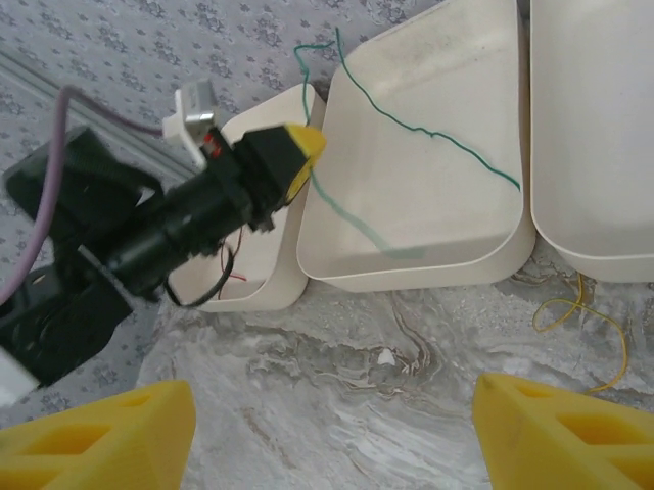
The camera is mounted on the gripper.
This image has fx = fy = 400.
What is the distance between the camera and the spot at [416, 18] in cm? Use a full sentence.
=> The z-distance from the camera to the spot at [416, 18] is 52.3 cm.
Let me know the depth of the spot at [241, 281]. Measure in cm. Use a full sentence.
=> Judging by eye, the spot at [241, 281] is 64.1 cm from the camera.
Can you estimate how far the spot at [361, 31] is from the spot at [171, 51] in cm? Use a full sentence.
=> distance from the spot at [171, 51] to the spot at [361, 31] is roughly 31.2 cm
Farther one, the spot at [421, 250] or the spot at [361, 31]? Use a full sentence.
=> Depth comparison of the spot at [421, 250] and the spot at [361, 31]: the farther is the spot at [361, 31].
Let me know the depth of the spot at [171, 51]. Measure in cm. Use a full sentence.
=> In camera coordinates, the spot at [171, 51] has a depth of 64.2 cm.
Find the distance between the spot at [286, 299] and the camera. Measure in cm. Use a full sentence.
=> From where the picture was taken, the spot at [286, 299] is about 52.8 cm away.
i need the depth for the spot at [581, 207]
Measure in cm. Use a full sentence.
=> From where the picture was taken, the spot at [581, 207] is about 36.3 cm away.
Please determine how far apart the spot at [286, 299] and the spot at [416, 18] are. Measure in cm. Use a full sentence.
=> The vector from the spot at [286, 299] to the spot at [416, 18] has a length of 40.9 cm.
